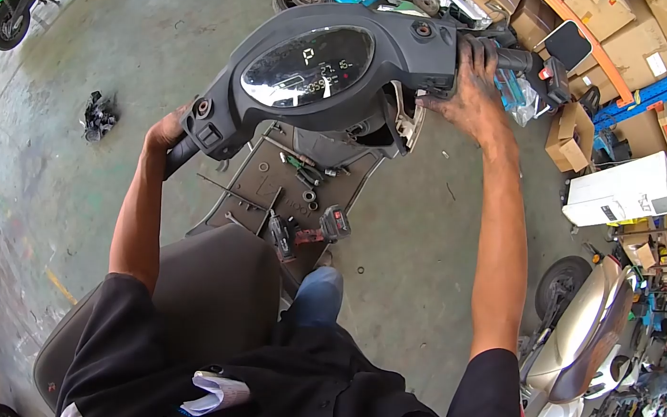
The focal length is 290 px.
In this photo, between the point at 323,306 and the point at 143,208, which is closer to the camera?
the point at 143,208

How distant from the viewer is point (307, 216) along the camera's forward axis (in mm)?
1025

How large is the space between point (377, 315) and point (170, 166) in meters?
1.351

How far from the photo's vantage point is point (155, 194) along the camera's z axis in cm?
40.8

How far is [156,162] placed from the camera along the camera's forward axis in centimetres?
42.0

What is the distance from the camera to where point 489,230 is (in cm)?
34.6

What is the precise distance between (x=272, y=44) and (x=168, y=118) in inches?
8.68

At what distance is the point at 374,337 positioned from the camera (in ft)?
4.920

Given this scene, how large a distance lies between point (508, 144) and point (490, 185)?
0.195ft

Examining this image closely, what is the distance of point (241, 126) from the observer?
1.366 feet

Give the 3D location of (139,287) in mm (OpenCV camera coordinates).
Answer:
(-261, 114, 325)

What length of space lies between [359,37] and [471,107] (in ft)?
0.586

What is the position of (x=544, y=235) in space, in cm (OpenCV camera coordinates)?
(170.0, 25.3, 191.5)

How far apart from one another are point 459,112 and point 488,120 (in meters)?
0.044

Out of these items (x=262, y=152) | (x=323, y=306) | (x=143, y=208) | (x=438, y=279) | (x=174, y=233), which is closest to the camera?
(x=143, y=208)

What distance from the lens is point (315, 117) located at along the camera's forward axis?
434 millimetres

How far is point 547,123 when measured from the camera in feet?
6.669

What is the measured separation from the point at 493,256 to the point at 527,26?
2768mm

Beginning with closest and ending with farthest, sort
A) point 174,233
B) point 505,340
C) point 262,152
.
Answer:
point 505,340
point 262,152
point 174,233

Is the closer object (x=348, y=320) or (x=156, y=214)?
(x=156, y=214)

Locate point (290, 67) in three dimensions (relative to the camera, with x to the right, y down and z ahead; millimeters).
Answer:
(-59, -194, 369)

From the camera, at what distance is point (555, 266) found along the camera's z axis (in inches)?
69.74

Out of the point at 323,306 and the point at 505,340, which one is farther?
the point at 323,306
